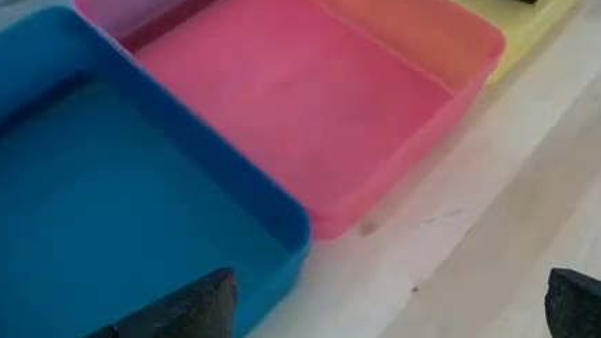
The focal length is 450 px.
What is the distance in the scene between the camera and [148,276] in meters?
0.297

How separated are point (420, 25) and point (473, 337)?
0.231 meters

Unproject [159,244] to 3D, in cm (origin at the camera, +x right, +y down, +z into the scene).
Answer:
(-9.3, 5.1, 30.8)

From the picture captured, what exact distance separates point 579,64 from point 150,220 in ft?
1.202

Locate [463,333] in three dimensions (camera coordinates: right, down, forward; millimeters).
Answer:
(100, 101, 261)

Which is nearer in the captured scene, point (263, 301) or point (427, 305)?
point (263, 301)

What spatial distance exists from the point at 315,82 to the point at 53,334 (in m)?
0.253

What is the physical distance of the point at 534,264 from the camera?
0.919 feet

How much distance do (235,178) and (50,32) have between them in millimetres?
173

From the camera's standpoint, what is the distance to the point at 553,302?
96mm

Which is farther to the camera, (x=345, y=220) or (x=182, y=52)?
(x=182, y=52)

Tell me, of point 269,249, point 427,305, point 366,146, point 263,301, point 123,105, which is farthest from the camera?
point 123,105

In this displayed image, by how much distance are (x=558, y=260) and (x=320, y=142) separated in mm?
186

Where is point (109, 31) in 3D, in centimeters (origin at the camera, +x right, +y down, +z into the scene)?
(-14.5, -10.4, 36.8)

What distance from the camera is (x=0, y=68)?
329 mm

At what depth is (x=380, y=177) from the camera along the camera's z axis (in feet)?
0.869

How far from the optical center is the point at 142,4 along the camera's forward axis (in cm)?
37.7

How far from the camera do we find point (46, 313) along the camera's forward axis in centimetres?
28.8

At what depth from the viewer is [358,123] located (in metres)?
0.351

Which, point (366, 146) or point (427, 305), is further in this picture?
point (366, 146)

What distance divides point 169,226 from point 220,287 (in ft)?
0.755

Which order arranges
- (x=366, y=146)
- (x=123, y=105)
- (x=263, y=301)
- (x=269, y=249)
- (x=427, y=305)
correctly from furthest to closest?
(x=123, y=105), (x=366, y=146), (x=269, y=249), (x=427, y=305), (x=263, y=301)

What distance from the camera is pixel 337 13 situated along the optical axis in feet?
1.355
